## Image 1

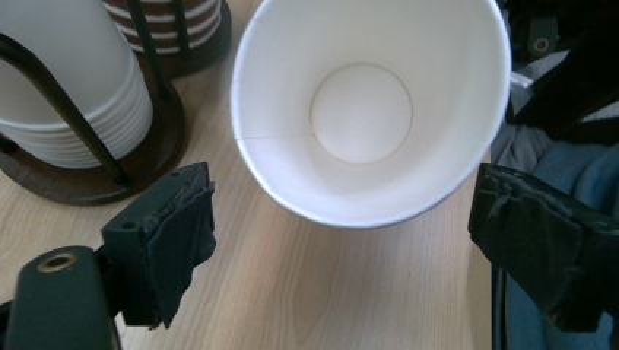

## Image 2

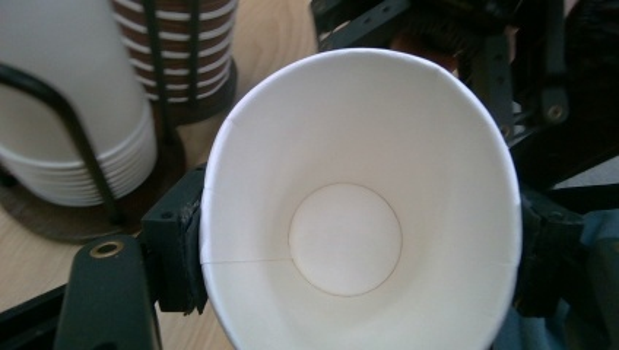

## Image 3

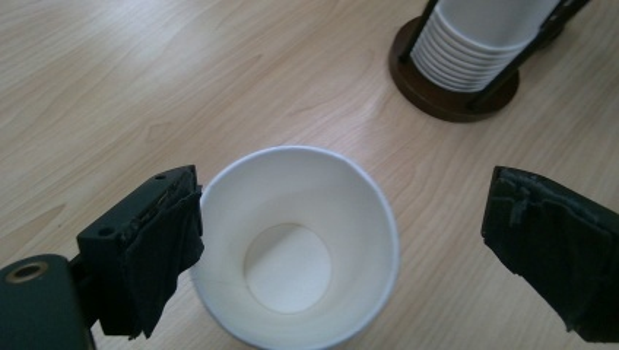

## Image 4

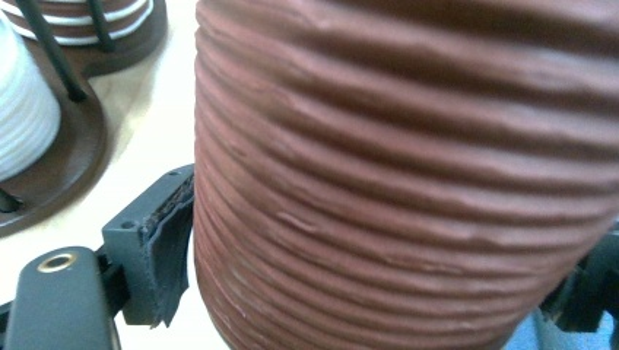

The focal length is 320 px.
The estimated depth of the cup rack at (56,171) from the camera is 6.0 inches.
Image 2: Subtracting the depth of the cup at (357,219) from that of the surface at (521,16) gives 1.8 inches.
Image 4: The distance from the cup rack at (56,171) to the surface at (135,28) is 3.9 inches.
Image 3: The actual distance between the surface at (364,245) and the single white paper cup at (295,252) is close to 2.8 inches.
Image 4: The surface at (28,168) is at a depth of 5.8 inches.
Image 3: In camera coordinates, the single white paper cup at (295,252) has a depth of 7.8 inches.
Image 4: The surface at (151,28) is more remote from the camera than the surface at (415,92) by 6.6 inches.
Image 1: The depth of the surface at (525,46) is 5.0 inches.
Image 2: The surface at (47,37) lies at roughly 4.4 inches from the camera.
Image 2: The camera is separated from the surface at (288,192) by 3.8 inches.
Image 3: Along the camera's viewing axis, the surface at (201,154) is 8.7 inches out.
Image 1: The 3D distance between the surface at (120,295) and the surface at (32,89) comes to 4.5 inches.
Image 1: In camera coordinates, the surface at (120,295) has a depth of 2.6 inches.
